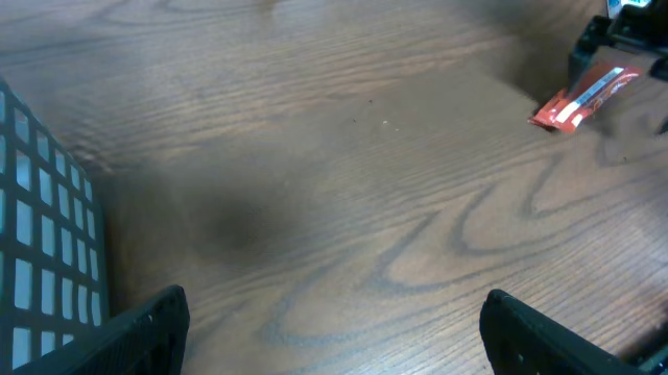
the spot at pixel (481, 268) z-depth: 0.354 metres
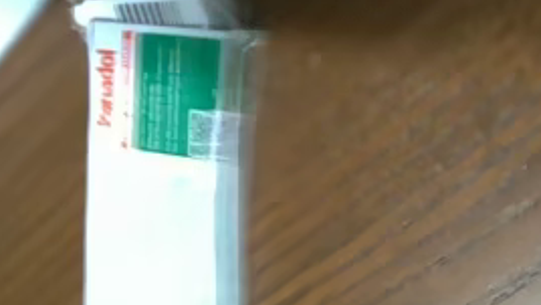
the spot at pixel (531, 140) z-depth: 0.170 metres
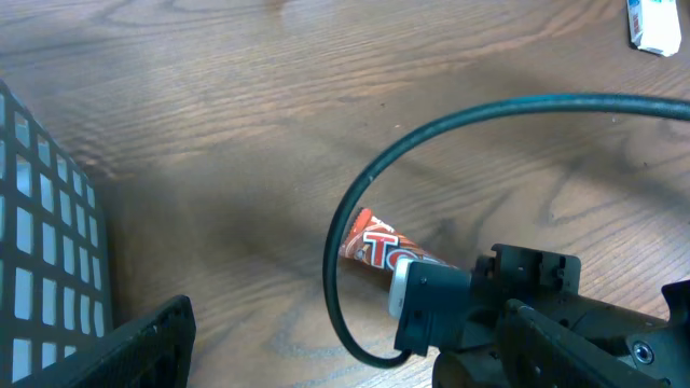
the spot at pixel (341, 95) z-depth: 0.432 metres
